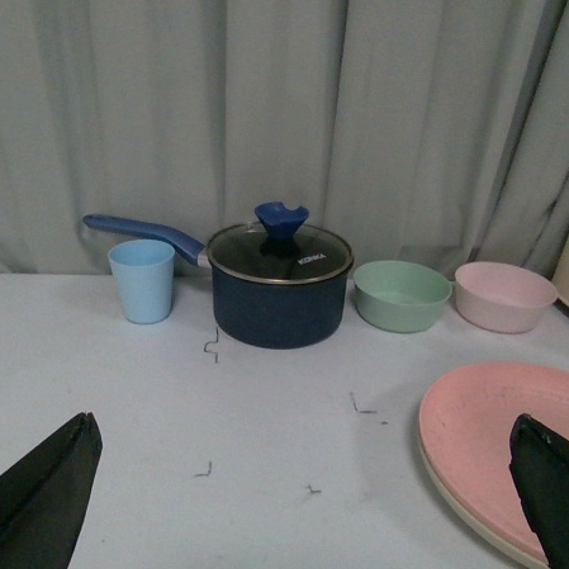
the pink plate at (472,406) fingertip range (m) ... 0.43
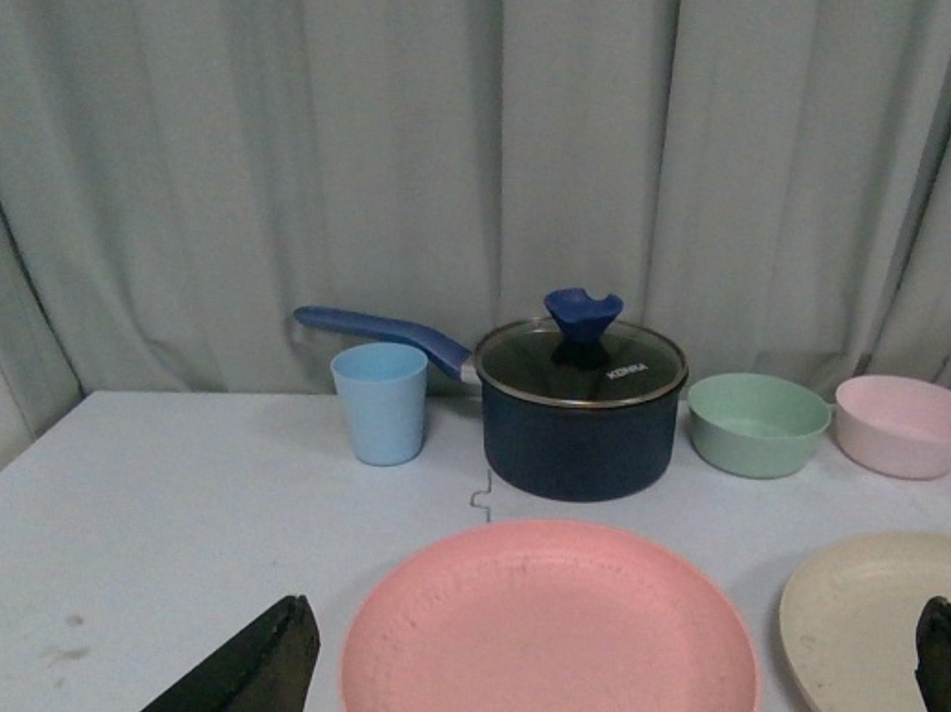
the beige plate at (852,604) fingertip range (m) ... 0.42
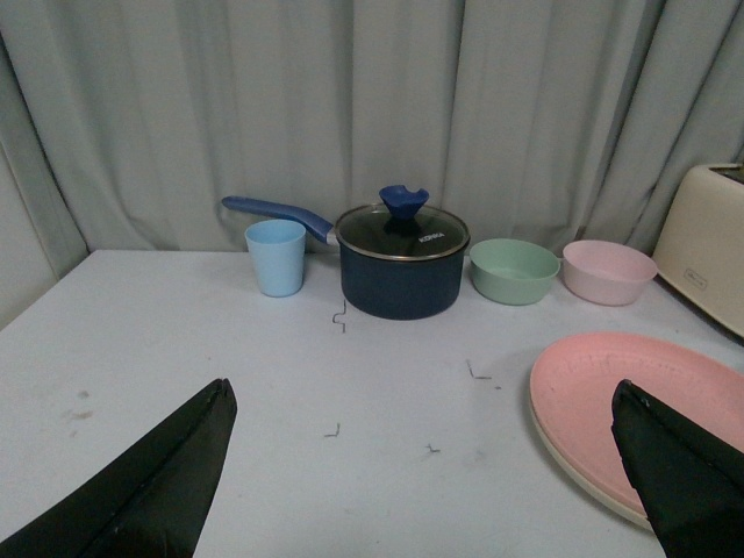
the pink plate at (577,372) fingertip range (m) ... 0.43
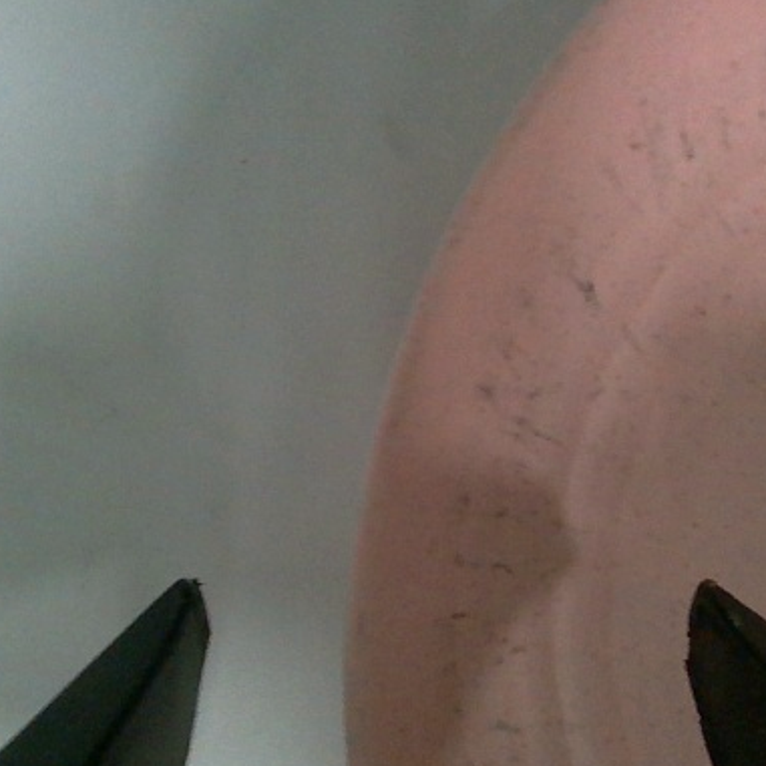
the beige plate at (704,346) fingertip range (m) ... 0.05
